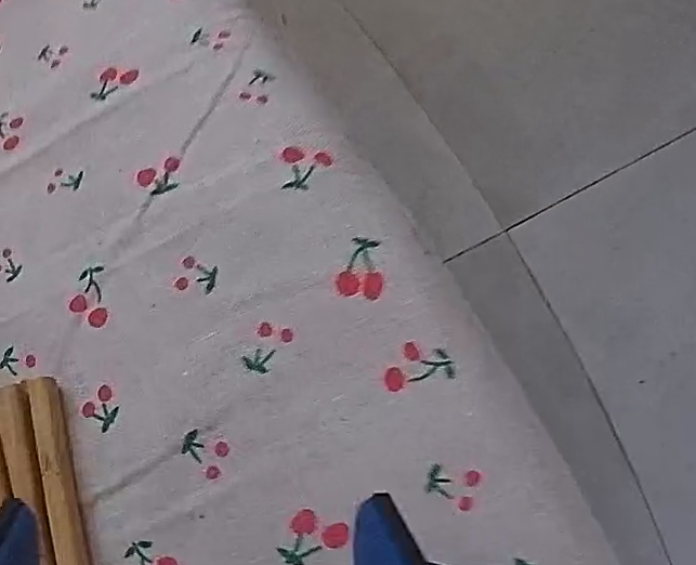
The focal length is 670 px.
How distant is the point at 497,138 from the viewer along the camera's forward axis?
18.54 inches

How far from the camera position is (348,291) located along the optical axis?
16.7cm

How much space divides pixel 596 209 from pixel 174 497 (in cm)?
37.6

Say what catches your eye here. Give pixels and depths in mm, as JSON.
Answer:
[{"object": "cherry-print tablecloth", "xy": [210, 196], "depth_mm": 182}]

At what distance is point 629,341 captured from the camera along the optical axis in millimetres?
411

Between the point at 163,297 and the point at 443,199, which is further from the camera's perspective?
the point at 443,199

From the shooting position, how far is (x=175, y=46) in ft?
0.672

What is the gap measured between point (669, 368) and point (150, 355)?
355mm

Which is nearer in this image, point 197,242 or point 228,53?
point 197,242

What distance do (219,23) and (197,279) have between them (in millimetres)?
92

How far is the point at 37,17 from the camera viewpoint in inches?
8.74

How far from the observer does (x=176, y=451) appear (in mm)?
159

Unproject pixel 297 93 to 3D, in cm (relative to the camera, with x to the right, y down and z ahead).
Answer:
(-1.4, -5.7, 19.5)

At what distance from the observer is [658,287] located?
0.419m

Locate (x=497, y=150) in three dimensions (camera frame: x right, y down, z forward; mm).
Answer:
(110, -94, 468)

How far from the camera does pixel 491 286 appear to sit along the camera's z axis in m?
0.436

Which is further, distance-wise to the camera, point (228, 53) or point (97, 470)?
point (228, 53)

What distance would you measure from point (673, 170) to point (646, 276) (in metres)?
0.087
